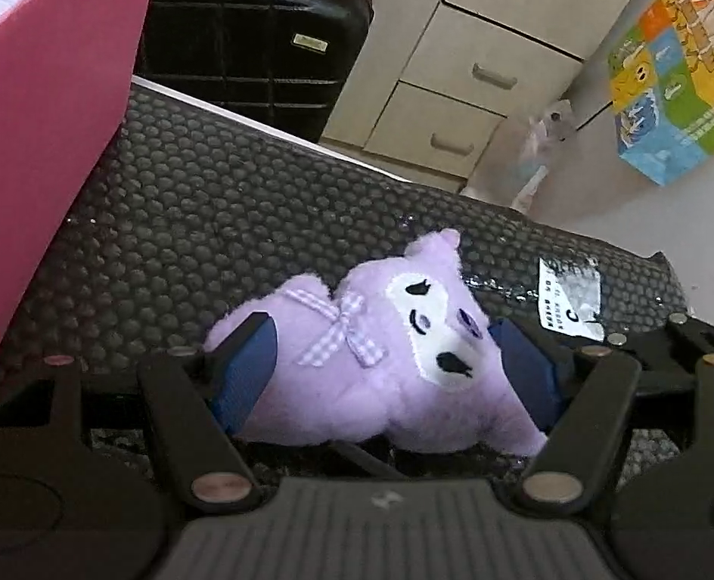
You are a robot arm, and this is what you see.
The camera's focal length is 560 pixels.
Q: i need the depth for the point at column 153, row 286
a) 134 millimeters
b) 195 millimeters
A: b) 195 millimeters
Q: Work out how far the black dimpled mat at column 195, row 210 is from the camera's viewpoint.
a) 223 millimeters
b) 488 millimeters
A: a) 223 millimeters
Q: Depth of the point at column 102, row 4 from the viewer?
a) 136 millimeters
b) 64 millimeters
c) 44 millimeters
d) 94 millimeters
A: a) 136 millimeters
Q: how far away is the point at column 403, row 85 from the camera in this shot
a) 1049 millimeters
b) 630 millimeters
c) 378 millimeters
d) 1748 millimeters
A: a) 1049 millimeters
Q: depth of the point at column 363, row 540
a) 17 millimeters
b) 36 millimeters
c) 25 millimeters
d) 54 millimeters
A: d) 54 millimeters
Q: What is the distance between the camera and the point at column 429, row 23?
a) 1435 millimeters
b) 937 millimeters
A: b) 937 millimeters
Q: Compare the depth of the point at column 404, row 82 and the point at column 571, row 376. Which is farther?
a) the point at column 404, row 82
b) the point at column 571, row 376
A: a) the point at column 404, row 82
